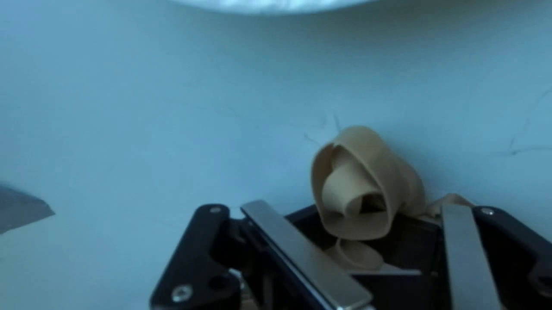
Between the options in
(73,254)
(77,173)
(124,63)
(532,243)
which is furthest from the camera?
(73,254)

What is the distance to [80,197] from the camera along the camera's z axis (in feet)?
0.543

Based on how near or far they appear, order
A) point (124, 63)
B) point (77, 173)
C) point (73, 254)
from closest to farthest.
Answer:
point (124, 63)
point (77, 173)
point (73, 254)

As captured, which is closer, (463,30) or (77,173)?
(463,30)

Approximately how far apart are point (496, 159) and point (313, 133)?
0.246ft

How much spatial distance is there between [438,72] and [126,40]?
118mm

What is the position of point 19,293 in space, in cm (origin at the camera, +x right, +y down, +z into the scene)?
(-17.7, 9.4, 21.7)

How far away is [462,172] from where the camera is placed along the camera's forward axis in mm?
134

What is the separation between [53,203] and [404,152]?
0.179m

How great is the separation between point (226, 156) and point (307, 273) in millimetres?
73

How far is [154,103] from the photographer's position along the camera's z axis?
134 millimetres

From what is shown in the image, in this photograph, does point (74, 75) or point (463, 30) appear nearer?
point (463, 30)

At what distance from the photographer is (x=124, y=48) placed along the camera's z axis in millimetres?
122

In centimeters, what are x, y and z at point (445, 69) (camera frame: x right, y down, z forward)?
(6.1, -3.2, 11.5)

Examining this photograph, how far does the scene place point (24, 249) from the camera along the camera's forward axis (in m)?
0.193

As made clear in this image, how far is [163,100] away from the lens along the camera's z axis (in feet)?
0.434

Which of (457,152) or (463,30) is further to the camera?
(457,152)

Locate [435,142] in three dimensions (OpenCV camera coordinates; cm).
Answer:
(6.4, -0.6, 12.9)

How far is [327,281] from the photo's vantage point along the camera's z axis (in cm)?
8.0

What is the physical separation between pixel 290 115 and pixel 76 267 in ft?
0.550

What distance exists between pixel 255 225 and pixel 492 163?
10.1 centimetres

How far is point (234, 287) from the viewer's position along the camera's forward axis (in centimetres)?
8.6

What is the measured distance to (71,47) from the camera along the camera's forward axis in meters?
0.124
